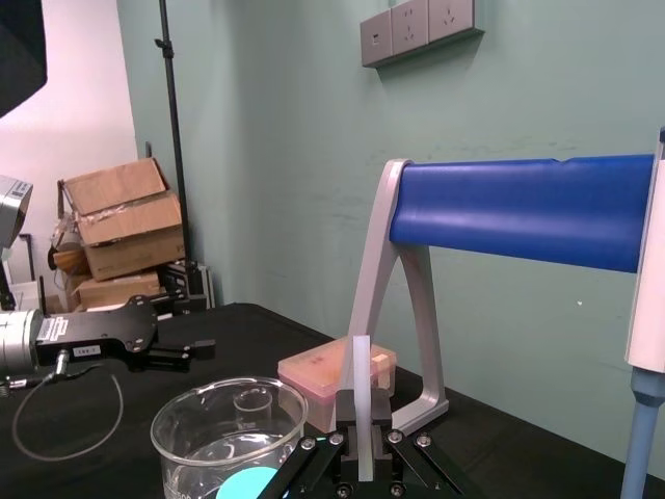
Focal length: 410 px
Which is at less depth: the spot at pixel (188,276) or the spot at pixel (451,270)?
spot at pixel (451,270)
Of the spot at pixel (8,114) and the spot at pixel (278,102), which is a longer way from the camera?
spot at pixel (8,114)
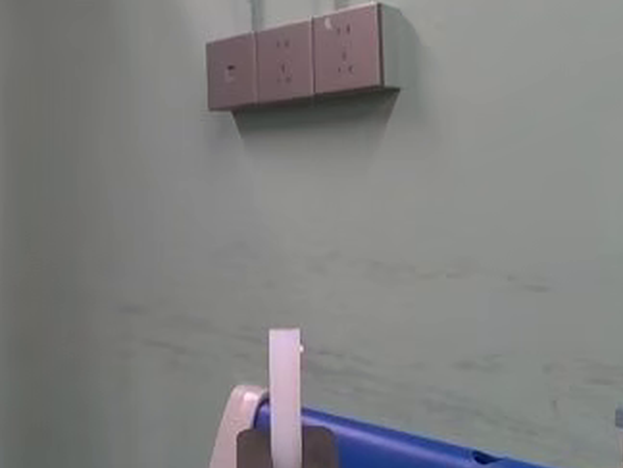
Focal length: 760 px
Which is at less depth: the spot at pixel (66,172) or the spot at pixel (381,131)?
spot at pixel (381,131)
Of the spot at pixel (266,260) and the spot at pixel (8,270), which is a longer way from the camera?
spot at pixel (8,270)
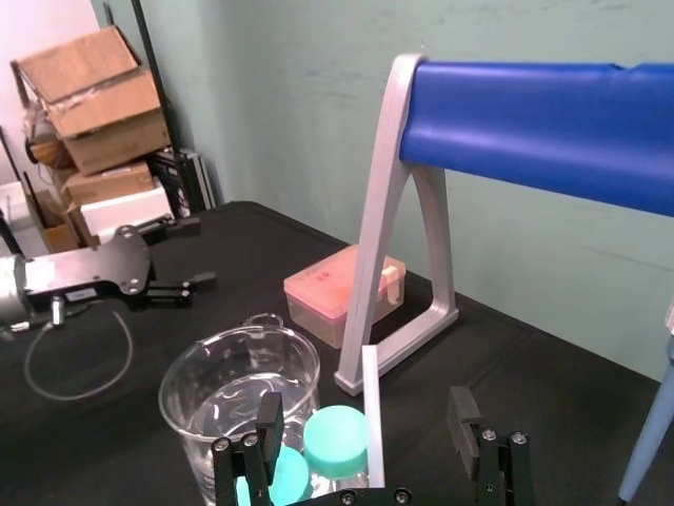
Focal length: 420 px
Which is at less depth: the spot at pixel (412,400) or the spot at pixel (641,327)?
spot at pixel (412,400)
Of the spot at pixel (377,26) and the spot at pixel (555,443), which is a longer way from the camera?
spot at pixel (377,26)
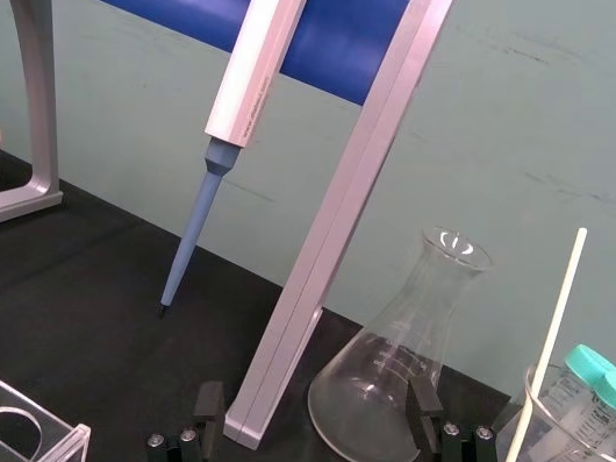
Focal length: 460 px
Which is at less depth: the spot at pixel (193,179) or the spot at pixel (18,193)?
spot at pixel (18,193)
Of the spot at pixel (87,151) and the spot at pixel (249,335), which is a longer way from the camera?
spot at pixel (87,151)
